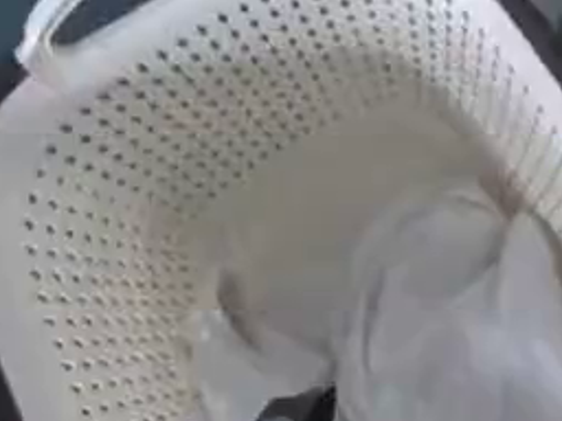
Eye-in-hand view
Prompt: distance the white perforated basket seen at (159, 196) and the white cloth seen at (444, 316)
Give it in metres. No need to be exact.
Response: 0.19

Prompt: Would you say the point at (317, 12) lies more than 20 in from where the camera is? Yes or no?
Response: no

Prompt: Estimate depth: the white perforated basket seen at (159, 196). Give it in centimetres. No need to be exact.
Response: 48

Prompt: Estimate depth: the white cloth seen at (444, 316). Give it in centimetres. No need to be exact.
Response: 44

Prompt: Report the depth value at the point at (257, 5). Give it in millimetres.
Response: 397

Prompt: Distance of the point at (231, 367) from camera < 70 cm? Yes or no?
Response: yes

